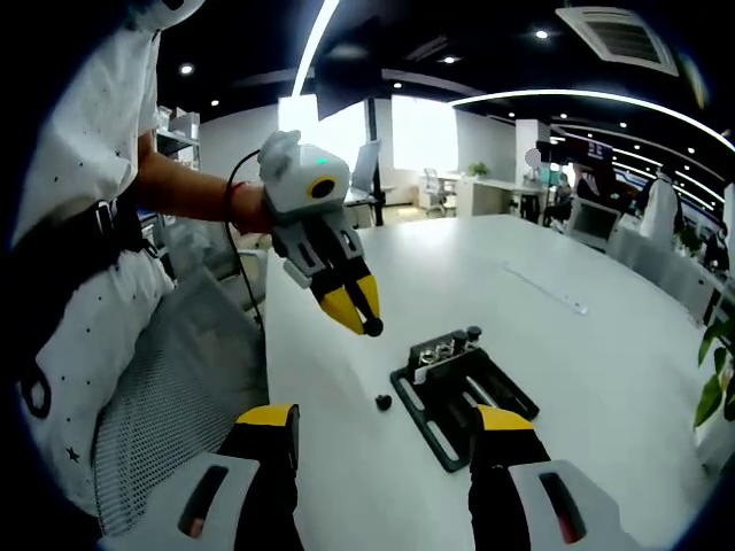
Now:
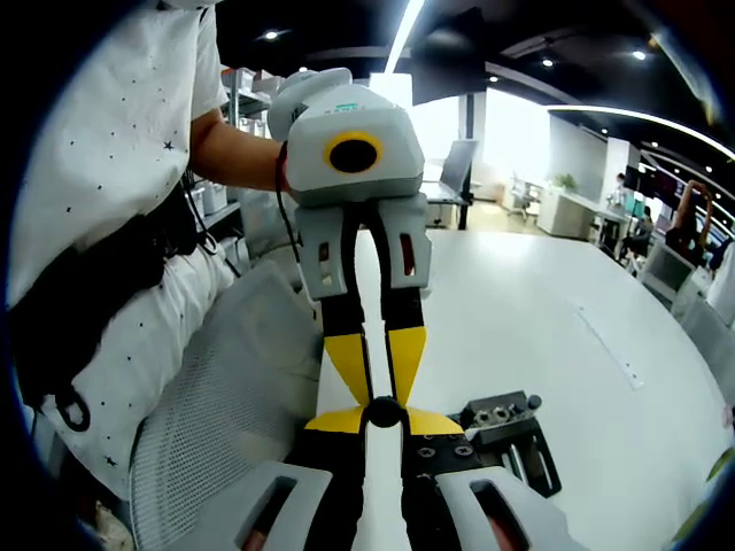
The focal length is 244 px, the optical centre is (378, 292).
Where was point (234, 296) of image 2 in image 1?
[178, 295]
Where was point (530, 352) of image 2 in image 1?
[462, 306]
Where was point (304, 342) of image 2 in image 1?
[247, 341]
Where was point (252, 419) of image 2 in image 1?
[209, 412]
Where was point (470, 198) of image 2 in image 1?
[382, 196]
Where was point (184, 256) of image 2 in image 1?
[133, 252]
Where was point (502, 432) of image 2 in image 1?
[451, 365]
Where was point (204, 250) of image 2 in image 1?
[148, 253]
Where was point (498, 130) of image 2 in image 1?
[407, 134]
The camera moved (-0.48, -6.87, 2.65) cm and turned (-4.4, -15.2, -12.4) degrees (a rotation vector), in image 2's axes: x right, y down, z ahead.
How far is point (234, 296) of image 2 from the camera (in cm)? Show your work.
In image 1: (178, 295)
Lens distortion: too large to triangulate
Depth by eye ≈ 28.0 cm
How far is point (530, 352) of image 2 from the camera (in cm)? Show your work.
In image 1: (462, 306)
Lens distortion: too large to triangulate
Depth by eye ≈ 36.7 cm
